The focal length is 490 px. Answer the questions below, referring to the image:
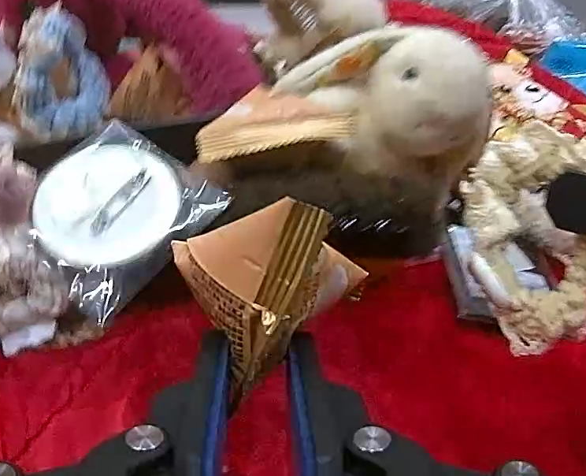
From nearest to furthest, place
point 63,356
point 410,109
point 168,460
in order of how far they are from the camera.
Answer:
point 168,460
point 63,356
point 410,109

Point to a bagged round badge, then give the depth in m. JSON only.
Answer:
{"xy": [109, 204], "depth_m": 0.157}

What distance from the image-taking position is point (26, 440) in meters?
0.126

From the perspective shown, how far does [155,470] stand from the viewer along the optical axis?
0.075 meters

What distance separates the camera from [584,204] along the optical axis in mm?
131

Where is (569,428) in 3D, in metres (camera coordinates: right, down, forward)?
(0.115, 0.079, 0.165)

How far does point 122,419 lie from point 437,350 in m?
0.122

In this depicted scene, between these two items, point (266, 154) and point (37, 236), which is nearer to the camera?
point (37, 236)

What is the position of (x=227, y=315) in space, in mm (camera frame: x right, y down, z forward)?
(-15, 18, 109)

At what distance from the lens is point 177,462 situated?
0.077 metres

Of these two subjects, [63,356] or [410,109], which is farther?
[410,109]

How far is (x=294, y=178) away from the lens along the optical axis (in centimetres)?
17.8

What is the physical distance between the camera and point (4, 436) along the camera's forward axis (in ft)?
0.408

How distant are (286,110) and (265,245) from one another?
0.306 feet

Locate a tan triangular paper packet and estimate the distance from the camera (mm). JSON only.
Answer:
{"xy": [266, 271], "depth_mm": 109}

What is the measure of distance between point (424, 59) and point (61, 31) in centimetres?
16.1

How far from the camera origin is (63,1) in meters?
0.218

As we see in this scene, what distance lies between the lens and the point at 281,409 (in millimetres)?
156

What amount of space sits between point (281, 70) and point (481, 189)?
0.138m
